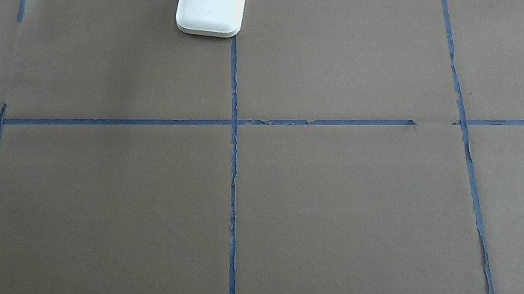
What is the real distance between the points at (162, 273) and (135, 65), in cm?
38.5
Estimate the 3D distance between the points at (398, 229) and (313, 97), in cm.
27.2
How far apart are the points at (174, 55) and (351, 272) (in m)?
0.494
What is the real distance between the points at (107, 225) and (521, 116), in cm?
72.9
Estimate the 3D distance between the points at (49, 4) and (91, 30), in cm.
9.8
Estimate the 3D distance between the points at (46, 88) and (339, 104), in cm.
52.1
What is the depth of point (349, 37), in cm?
96.9
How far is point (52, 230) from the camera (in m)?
0.826
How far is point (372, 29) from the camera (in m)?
0.973
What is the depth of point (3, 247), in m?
0.819
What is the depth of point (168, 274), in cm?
80.5
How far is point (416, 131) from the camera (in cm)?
89.6
